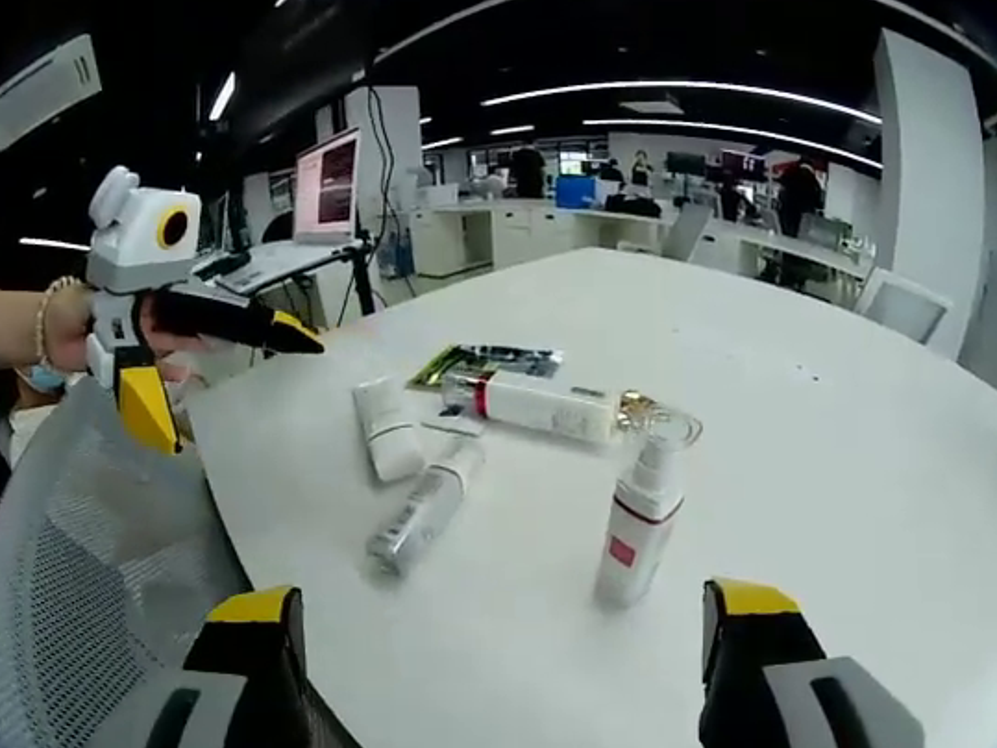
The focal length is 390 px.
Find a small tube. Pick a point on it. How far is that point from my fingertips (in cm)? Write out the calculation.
Where the fingertips would meet: pixel (535, 577), depth ~ 12.8 cm
Small tube: pixel (441, 489), depth ~ 26.5 cm
Forward = object depth - fingertip depth = 26.5 - 12.8 = 13.7 cm
Right of the fingertips ~ -5.4 cm
Down from the fingertips ~ -0.6 cm
Distance = sqrt(forward**2 + right**2 + down**2) = sqrt(13.7**2 + (-5.4)**2 + (-0.6)**2) = 14.7 cm
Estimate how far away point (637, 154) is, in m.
4.83
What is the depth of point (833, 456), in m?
0.29
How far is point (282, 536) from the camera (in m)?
0.26
